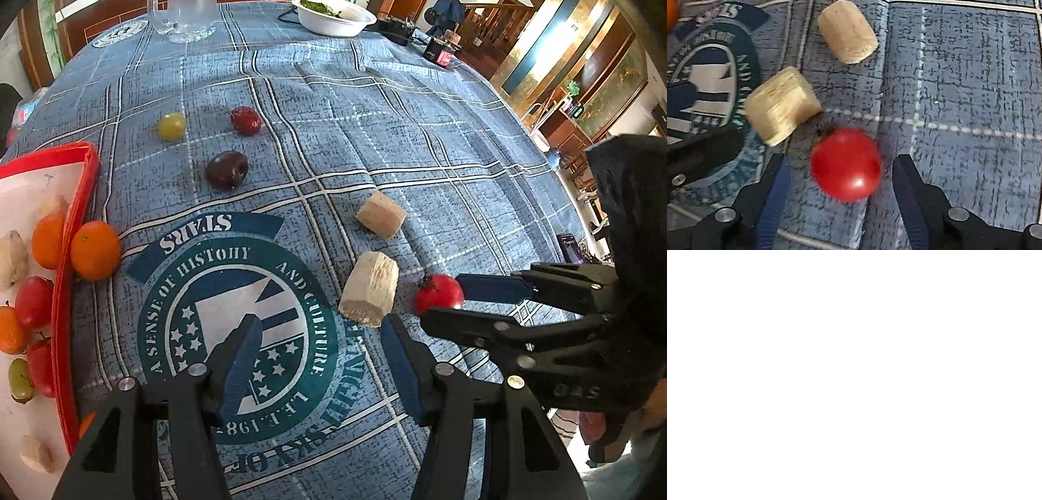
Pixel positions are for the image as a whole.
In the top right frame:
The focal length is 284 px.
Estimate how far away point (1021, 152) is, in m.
0.113
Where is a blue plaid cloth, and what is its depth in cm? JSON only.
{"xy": [992, 28], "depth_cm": 13.6}
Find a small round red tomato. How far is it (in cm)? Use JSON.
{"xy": [846, 170], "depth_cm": 11.5}
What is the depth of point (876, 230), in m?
0.123
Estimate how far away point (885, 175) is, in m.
0.131
